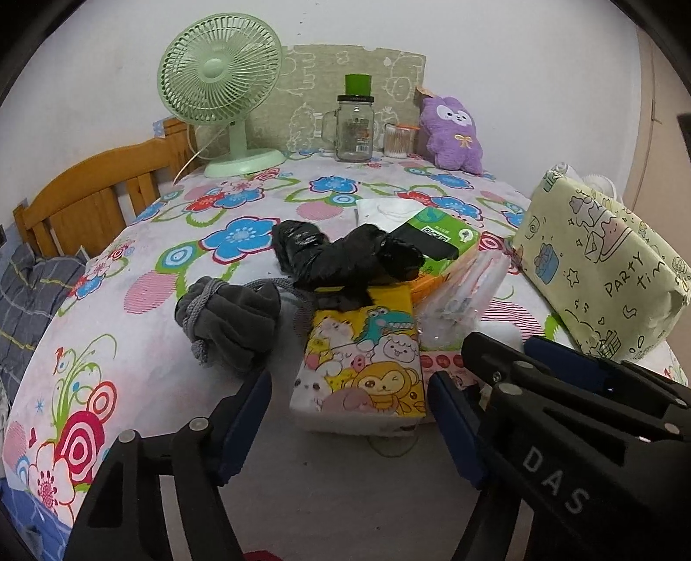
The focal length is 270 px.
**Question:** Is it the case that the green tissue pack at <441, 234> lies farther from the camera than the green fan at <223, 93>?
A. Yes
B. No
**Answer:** B

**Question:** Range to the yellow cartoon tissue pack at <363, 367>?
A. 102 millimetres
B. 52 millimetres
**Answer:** A

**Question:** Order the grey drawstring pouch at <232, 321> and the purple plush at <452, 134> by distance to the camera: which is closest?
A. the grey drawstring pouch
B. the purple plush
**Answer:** A

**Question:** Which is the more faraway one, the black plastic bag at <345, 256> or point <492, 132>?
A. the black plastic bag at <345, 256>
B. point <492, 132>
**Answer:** B

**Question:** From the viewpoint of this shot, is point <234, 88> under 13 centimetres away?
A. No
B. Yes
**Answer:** A

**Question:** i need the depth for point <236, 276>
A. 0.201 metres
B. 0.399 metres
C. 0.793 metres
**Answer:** A

